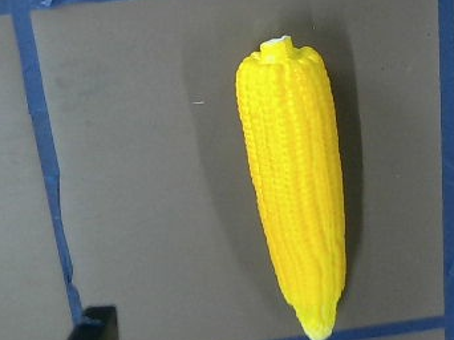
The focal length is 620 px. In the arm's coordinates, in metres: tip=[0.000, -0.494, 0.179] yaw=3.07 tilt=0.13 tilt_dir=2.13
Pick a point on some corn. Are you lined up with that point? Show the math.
Corn: pixel (294, 186)
Going straight down, the gripper lands at: (256, 139)
Error right in the image: about 0.019 m
Error up in the image: about -0.026 m
Image right, in the arm's axes = (cos(yaw), sin(yaw)) = (cos(3.07), sin(3.07)) = (-0.997, 0.072)
Image up, in the arm's axes = (-sin(yaw), cos(yaw)) = (-0.072, -0.997)
Move = error right * image right + error up * image up = 0.019 * (-0.997, 0.072) + (-0.026) * (-0.072, -0.997) = (-0.017, 0.027) m
New position = tip + move = (0.000, -0.494) + (-0.017, 0.027) = (-0.017, -0.467) m
Distance to move = sqrt((-0.017)^2 + 0.027^2) = 0.032 m
Lined up (within 0.02 m)? 0.032 >= 0.02, so no
